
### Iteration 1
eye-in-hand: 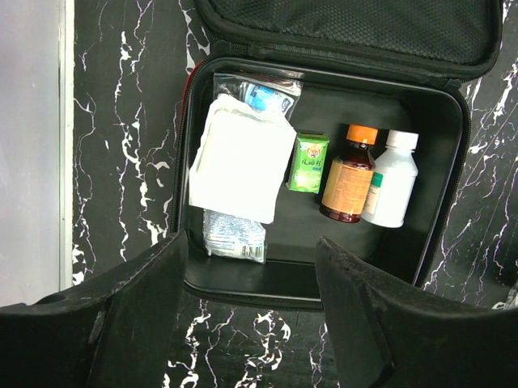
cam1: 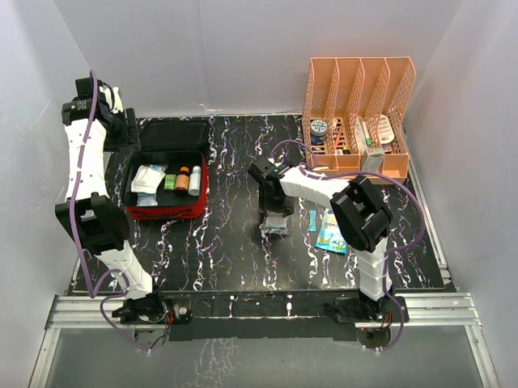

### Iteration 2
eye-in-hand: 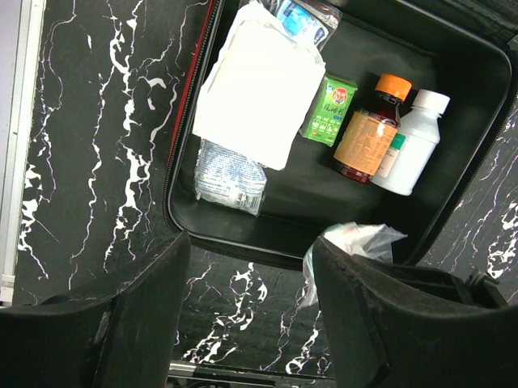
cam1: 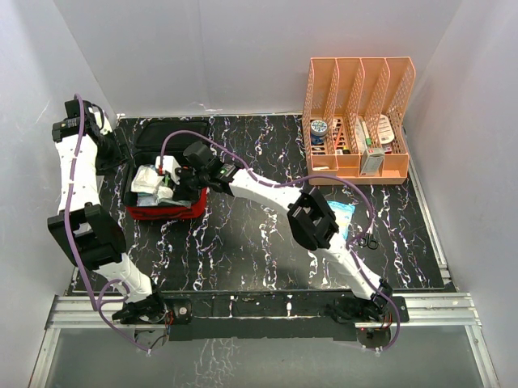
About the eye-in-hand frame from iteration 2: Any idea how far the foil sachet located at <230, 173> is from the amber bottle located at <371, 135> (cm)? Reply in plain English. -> The real-world distance between the foil sachet located at <230, 173> and the amber bottle located at <371, 135> is approximately 13.4 centimetres.
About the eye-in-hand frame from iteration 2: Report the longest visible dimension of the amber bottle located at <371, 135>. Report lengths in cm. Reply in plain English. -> Measured along its longest side, the amber bottle located at <371, 135> is about 9.8 centimetres.
